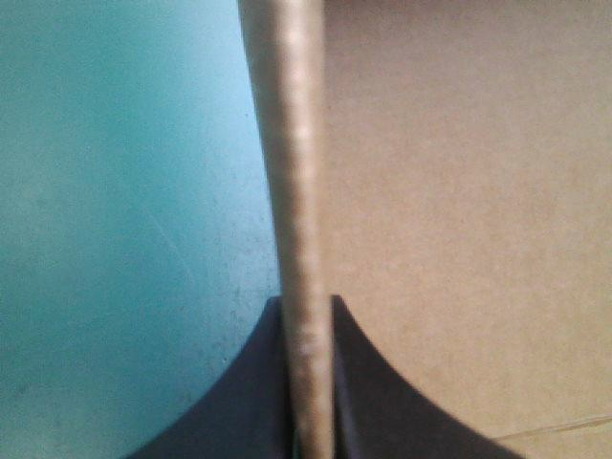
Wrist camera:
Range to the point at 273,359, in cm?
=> 8.5
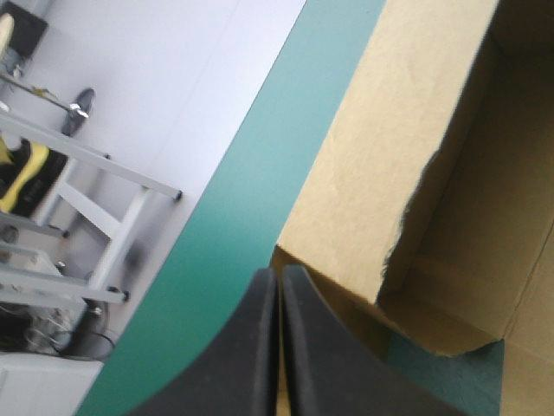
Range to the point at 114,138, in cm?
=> 255.5
